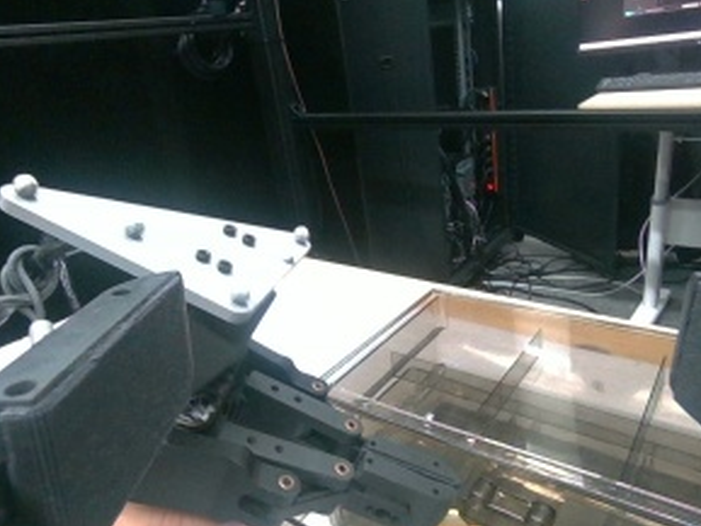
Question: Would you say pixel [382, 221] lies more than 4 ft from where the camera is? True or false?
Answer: true

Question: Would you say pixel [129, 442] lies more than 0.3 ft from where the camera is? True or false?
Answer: false

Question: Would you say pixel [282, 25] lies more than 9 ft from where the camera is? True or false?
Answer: false

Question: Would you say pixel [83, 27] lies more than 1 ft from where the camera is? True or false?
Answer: true

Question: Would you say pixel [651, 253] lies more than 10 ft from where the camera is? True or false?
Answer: false

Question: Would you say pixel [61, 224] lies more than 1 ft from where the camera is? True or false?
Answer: false

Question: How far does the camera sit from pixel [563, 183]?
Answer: 6.5 ft

